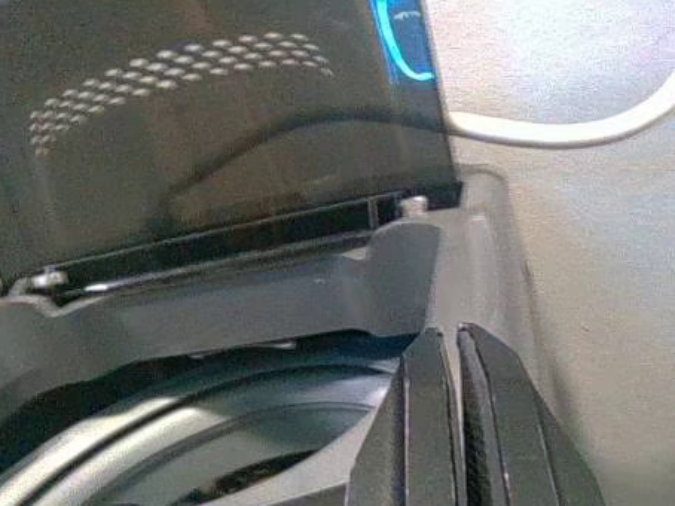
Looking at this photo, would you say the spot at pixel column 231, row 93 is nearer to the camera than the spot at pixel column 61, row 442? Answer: Yep.
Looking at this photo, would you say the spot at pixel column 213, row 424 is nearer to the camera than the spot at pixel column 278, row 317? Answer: Nope.
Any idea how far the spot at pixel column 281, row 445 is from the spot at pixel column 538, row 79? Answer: About 41.3 cm.
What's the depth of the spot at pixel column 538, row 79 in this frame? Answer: About 54.4 cm.
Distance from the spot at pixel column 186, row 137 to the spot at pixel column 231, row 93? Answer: About 5.4 cm.
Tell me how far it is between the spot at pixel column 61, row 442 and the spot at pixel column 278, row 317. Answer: About 23.5 cm.
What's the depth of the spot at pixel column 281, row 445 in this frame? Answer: About 55.0 cm.
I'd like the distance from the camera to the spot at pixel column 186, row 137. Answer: About 48.3 cm.
